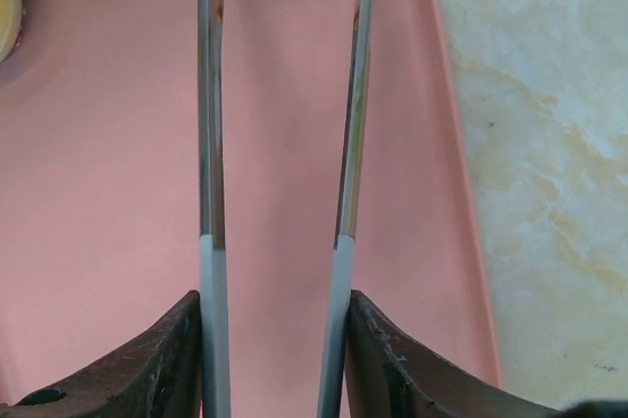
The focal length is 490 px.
Suppose two copies of the pink rectangular tray at (48, 155) slid sideways at the same speed in opposite directions. Which way, right or left, is the one that exits the photo first going?
=> Left
Moving the pink rectangular tray at (48, 155) the least distance sideways to touch a side border, which border, left or right, would it touch?
=> Left
